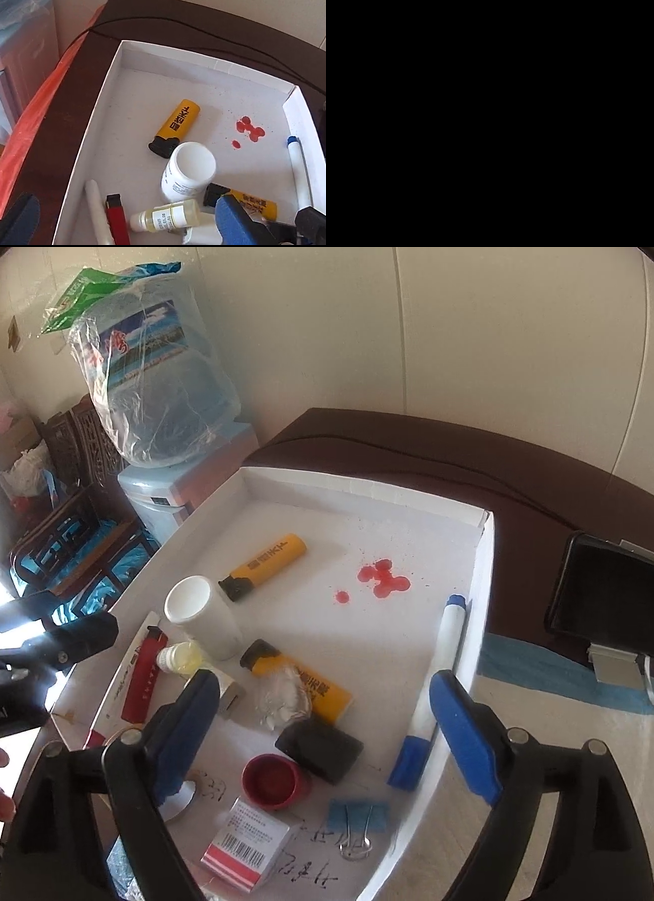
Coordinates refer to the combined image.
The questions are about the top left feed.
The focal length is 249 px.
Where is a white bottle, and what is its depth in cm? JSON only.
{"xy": [189, 169], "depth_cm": 16.8}
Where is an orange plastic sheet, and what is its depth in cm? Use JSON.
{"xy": [21, 145], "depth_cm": 25.2}
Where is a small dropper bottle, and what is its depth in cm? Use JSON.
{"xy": [166, 215], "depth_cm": 17.3}
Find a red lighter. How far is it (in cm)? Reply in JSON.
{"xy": [120, 241], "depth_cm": 17.7}
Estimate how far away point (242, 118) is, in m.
0.280
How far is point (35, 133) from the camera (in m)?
0.253
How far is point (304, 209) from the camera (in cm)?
11.7
